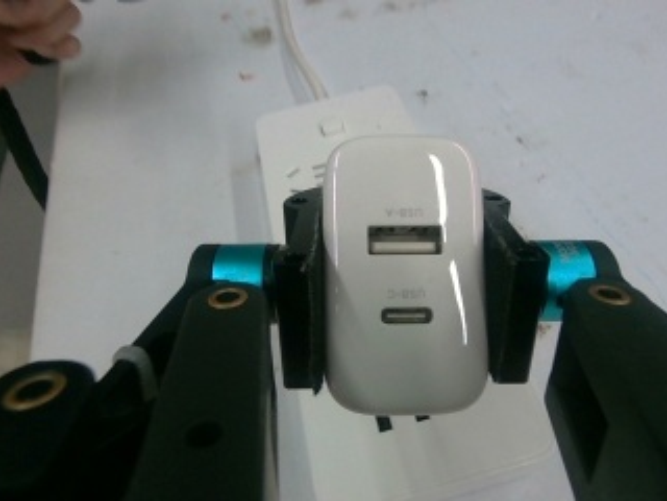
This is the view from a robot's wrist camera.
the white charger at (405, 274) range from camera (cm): 9.4
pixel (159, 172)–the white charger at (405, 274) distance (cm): 25.1
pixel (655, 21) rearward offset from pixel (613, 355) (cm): 25.3
